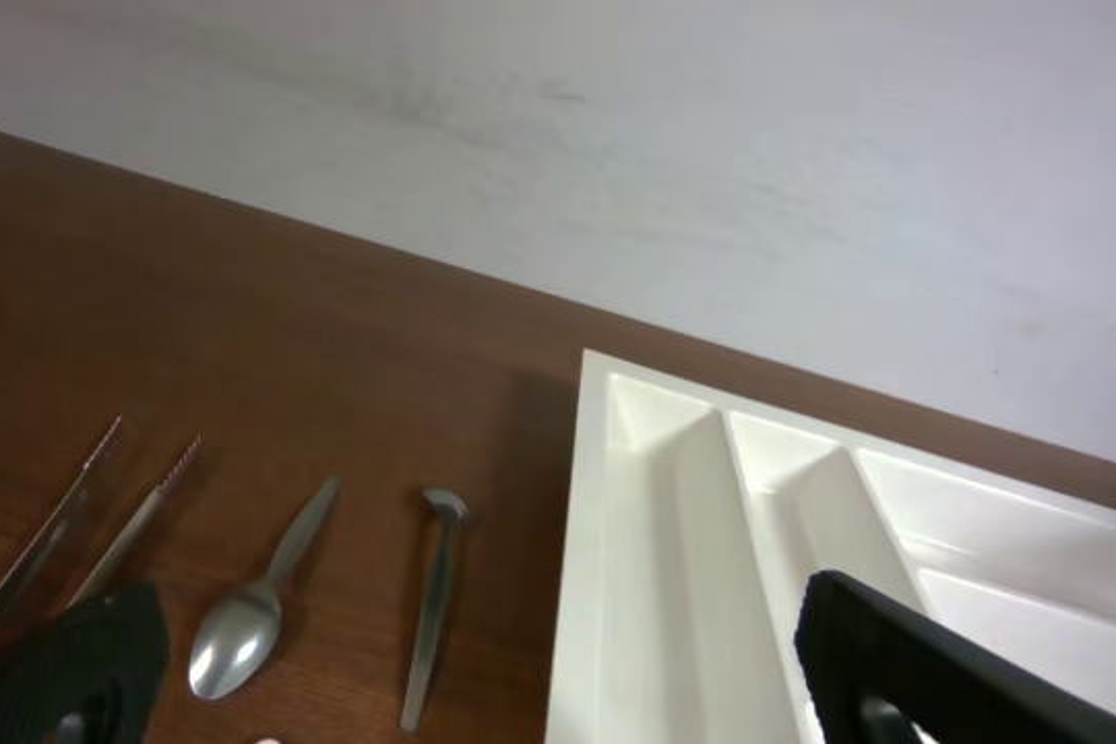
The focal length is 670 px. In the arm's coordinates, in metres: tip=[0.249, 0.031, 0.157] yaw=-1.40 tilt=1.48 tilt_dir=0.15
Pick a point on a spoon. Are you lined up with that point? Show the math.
Spoon: at (240, 627)
Spot straight below the gripper: below the picture
Gap right in the picture: about -0.056 m
Gap up in the picture: about 0.103 m
Picture right, in the arm's axes = (cos(yaw), sin(yaw)) = (cos(-1.40), sin(-1.40)) = (0.170, -0.985)
Picture up, in the arm's axes = (-sin(yaw), cos(yaw)) = (0.985, 0.170)
Move = gap right * picture right + gap up * picture up = -0.056 * (0.170, -0.985) + 0.103 * (0.985, 0.170) = (0.092, 0.073) m
Goal = tip + move = (0.249, 0.031) + (0.092, 0.073) = (0.341, 0.104) m
Length of the move = sqrt(0.092^2 + 0.073^2) = 0.117 m
Lined up (within 0.02 m)? 0.117 >= 0.02, so no
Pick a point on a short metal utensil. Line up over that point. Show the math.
Short metal utensil: at (451, 509)
Spot straight below the gripper: below the picture
Gap right in the picture: about 0.023 m
Gap up in the picture: about 0.199 m
Picture right, in the arm's axes = (cos(yaw), sin(yaw)) = (cos(-1.40), sin(-1.40)) = (0.170, -0.985)
Picture up, in the arm's axes = (-sin(yaw), cos(yaw)) = (0.985, 0.170)
Move = gap right * picture right + gap up * picture up = 0.023 * (0.170, -0.985) + 0.199 * (0.985, 0.170) = (0.200, 0.011) m
Goal = tip + move = (0.249, 0.031) + (0.200, 0.011) = (0.449, 0.042) m
Length of the move = sqrt(0.200^2 + 0.011^2) = 0.200 m
Lined up before moving (within 0.02 m)? 0.200 >= 0.02, so no
